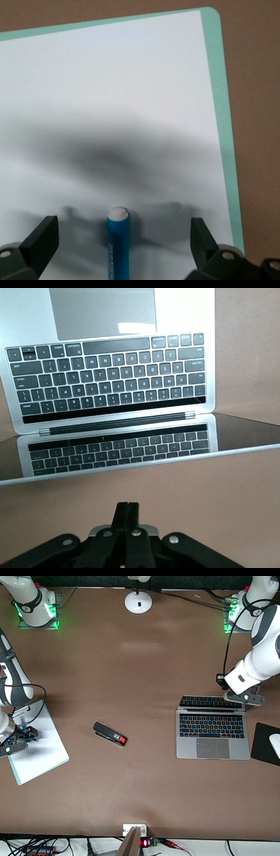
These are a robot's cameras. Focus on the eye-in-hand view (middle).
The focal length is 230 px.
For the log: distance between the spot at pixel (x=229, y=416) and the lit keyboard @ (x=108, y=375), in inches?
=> 7.6 inches
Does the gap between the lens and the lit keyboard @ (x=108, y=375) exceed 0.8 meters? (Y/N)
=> N
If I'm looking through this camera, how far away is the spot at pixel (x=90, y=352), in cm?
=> 31.0 centimeters
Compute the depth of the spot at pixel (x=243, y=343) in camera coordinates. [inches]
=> 13.3 inches
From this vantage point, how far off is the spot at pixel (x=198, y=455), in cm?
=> 20.4 centimeters
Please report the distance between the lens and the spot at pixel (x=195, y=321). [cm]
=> 31.8 centimeters
